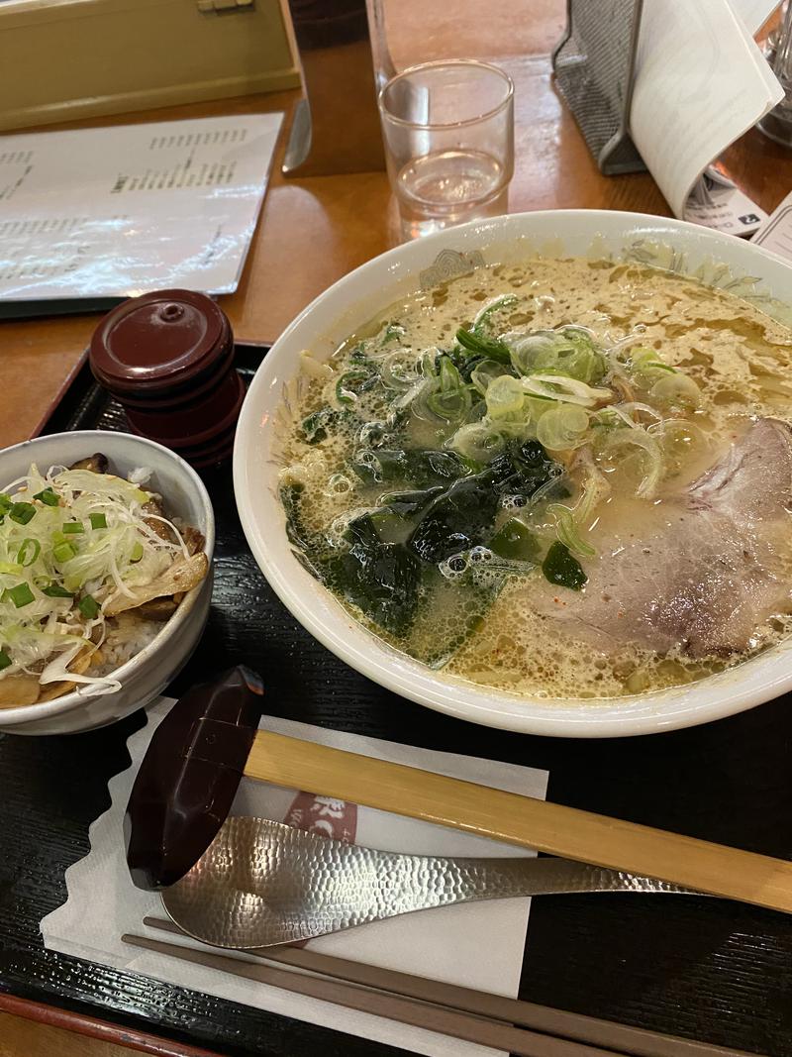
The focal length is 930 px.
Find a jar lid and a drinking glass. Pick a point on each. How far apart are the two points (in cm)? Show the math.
Jar lid: pixel (158, 341), depth ≈ 35.0 cm
Drinking glass: pixel (448, 142), depth ≈ 41.7 cm
Gap in the image plane ≈ 15.4 cm
Depth gap = 41.7 - 35.0 = 6.7 cm
Total distance = sqrt(gap in the image plane^2 + depth gap^2) = sqrt(15.4^2 + 6.7^2) = 16.8 cm
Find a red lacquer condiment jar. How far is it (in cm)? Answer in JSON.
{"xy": [173, 372], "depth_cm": 34.1}
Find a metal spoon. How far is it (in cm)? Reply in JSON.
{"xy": [348, 884], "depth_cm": 27.1}
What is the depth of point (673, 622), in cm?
28.4
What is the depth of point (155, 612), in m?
0.302
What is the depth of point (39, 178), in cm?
55.3
